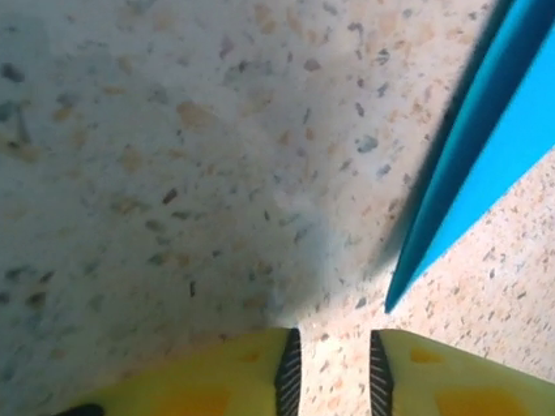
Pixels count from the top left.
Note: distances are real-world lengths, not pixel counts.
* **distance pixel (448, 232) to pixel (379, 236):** 1.9 cm
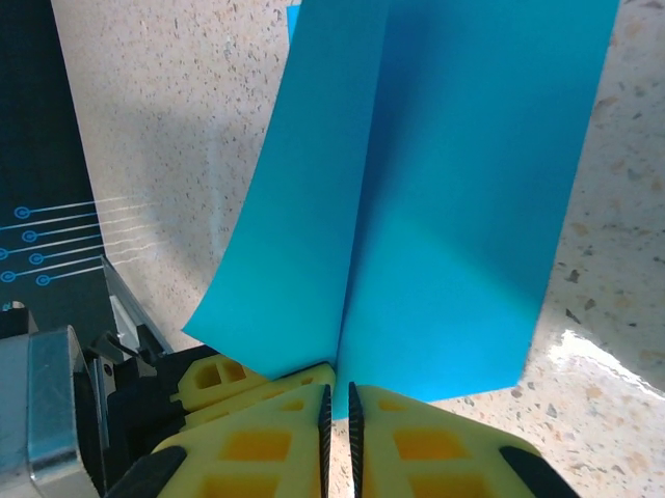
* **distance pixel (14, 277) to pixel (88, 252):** 10.3 cm
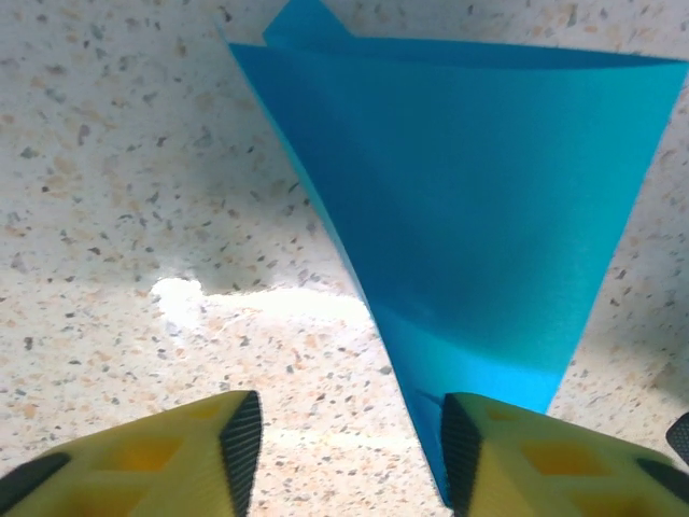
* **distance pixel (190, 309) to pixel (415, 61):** 8.8 cm
